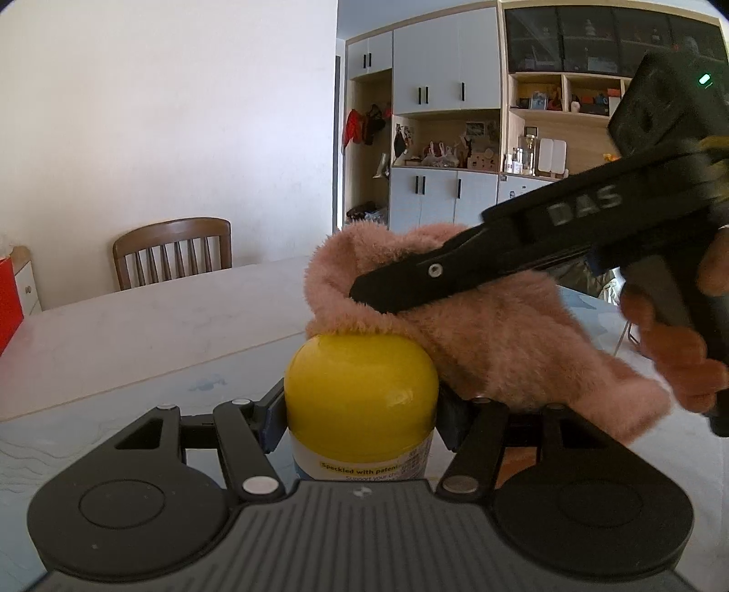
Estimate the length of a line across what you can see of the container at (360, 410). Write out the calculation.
Real size: about 5.0 cm
Edge pixels: (285, 407), (436, 407)
Size in the image = 436 - 285 = 151 px
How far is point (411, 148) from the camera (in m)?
2.684
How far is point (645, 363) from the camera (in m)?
0.305
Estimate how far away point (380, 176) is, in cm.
284.4
